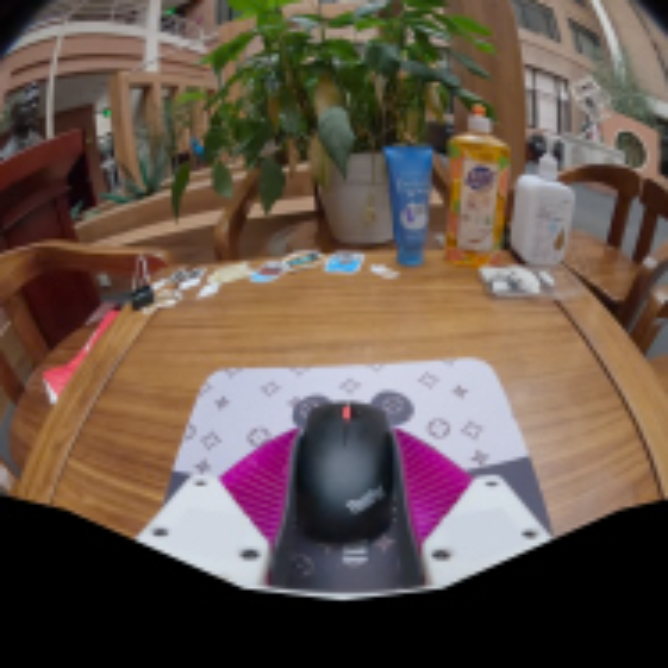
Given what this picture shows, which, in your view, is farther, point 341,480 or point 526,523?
point 341,480

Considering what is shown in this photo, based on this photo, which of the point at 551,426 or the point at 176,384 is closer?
the point at 551,426

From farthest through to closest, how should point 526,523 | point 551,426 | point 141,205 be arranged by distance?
point 141,205 > point 551,426 > point 526,523

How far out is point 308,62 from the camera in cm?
55.3

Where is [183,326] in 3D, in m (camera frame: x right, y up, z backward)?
(-0.178, 0.007, -0.342)

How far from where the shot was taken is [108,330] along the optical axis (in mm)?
353

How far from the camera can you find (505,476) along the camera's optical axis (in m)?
0.169

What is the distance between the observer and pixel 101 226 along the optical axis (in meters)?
1.867

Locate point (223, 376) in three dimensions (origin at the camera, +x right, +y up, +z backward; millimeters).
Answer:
(-101, -40, -271)

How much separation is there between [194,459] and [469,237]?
39.3 centimetres

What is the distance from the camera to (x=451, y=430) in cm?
20.6

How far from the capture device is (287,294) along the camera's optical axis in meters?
0.374

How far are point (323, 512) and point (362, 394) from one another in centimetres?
12.7

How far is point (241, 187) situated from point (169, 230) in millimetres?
858

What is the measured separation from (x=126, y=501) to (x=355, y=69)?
3.250 feet

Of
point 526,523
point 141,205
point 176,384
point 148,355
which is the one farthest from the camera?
point 141,205

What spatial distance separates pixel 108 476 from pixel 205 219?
1.560 meters

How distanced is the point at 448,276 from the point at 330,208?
548mm

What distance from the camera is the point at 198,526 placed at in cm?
7.4

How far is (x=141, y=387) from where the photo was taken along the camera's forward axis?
26.6 centimetres

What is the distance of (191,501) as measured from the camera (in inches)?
3.38

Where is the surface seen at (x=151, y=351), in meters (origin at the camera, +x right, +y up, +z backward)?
(-0.206, -0.023, -0.310)

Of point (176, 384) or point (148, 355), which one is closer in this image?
point (176, 384)
